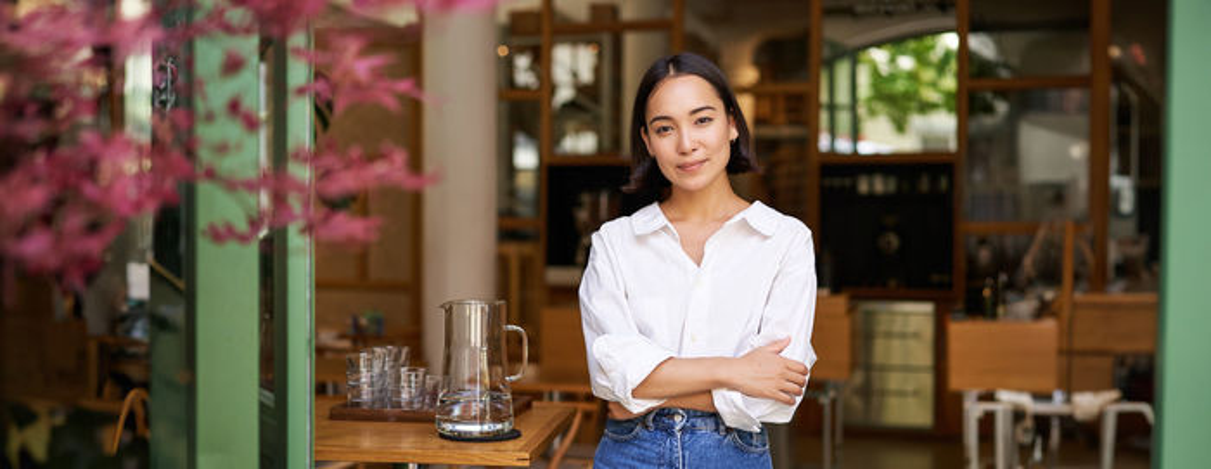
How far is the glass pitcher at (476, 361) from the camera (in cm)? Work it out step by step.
Endpoints: (486, 300), (478, 441)
Actual size ≈ 33.6 cm
Size in the image = √((486 - 478)² + (441 - 300)²) = 141 px
Focal length ≈ 1140 px
Depth = focal length × actual size / size in the image = 1140 × 33.6 / 141 = 271.7 cm
